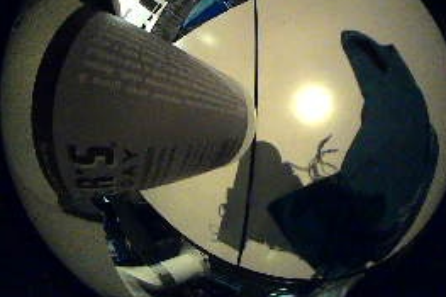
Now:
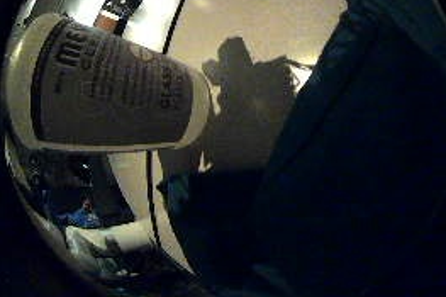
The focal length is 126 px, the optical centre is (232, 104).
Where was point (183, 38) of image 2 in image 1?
[273, 108]
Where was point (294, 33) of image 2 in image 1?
[343, 117]
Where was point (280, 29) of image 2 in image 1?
[337, 115]
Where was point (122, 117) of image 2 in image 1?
moved
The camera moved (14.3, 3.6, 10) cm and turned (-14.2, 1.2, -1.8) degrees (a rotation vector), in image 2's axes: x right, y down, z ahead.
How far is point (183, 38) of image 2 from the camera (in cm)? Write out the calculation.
Same point in image 1: (273, 108)
Lens distortion: too large to triangulate
Depth by eye ≈ 14.8 cm
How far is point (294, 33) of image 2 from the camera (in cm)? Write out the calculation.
Same point in image 1: (343, 117)
Lens distortion: too large to triangulate
Depth by eye ≈ 7.7 cm
